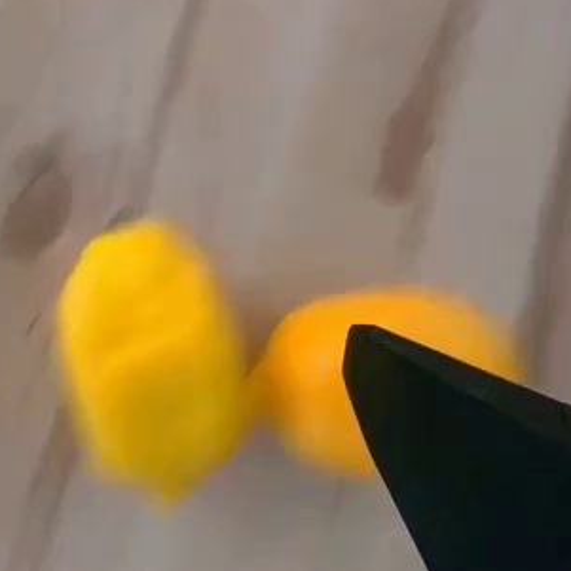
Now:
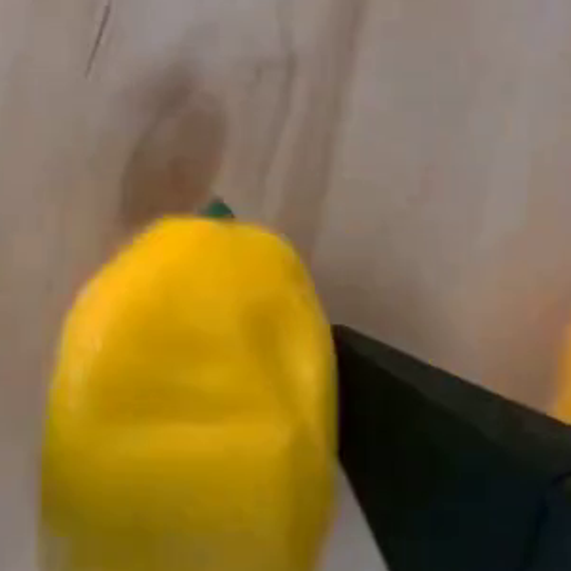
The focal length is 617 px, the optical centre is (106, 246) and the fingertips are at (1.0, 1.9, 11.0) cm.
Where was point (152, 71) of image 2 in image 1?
[32, 149]
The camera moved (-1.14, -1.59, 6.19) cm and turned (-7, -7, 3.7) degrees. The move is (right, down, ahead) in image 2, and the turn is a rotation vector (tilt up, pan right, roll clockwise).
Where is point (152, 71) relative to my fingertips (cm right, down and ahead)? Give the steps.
Same point in image 1: (32, 149)
Lens distortion: small
Corrected for the turn = (32, 149) rotated by (7, 7, -3.7) degrees = (98, 74)
Parallax in x = 98 − 152 = -54 px
Pixels from centre = 98 − 106 = -8 px
Depth = (focal length × move right − pixels from centre × move ahead) / parallax = (617 × (-1.14) − (-8) × 6.19) / (-54) = (-703.38 − (-49.52)) / (-54) = -653.86 / (-54) = 12.1 cm
Right of the camera = (x − centre x) × depth / focal length = (152 − 106) × 12.1 / 617 = 0.9 cm
Down from the camera = (y − centre y) × depth / focal length = (71 − 246) × 12.1 / 617 = -3.4 cm
Offset = (right, down, depth) − fingertips = (0.9, -3.4, 12.1) − (1.0, 1.9, 11.0) = (-0.1, -5.3, 1.1) cm
Is that point where the fingertips would close? no
